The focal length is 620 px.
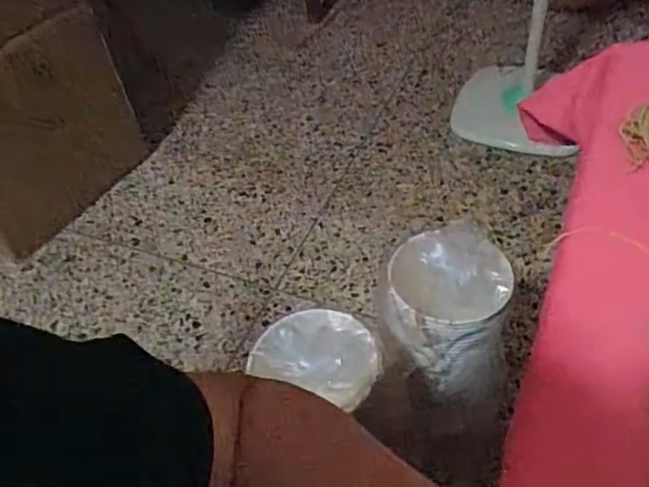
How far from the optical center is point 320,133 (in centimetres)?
180.8

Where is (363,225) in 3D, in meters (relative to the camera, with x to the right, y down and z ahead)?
(0.099, -0.046, 1.543)

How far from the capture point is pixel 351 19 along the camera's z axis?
2.23 metres

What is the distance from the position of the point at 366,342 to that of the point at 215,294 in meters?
0.77

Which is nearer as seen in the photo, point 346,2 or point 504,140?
point 504,140

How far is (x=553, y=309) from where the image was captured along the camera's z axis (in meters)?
0.39

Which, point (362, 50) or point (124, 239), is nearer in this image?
point (124, 239)

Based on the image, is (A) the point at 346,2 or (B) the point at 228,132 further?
(A) the point at 346,2

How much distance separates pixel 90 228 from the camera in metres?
1.67

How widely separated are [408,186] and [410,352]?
826 millimetres

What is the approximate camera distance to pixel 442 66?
2.10 metres

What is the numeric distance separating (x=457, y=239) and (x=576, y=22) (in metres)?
1.52

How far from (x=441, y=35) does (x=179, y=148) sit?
99.3 centimetres

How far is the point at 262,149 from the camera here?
180.7 cm

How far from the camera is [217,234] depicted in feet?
5.22

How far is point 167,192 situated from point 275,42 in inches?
30.28

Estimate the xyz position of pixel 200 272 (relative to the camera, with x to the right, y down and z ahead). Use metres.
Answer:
(-0.293, 0.069, 1.493)

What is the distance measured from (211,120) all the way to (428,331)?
4.316 feet

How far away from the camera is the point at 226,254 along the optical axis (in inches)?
60.42

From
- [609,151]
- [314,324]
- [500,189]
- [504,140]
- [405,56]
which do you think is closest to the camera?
[609,151]

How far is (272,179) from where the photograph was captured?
66.82 inches

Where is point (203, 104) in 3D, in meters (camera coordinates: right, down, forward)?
(-0.368, -0.426, 1.914)

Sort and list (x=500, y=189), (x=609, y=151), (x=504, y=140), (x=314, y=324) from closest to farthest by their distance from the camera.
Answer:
(x=609, y=151), (x=314, y=324), (x=500, y=189), (x=504, y=140)
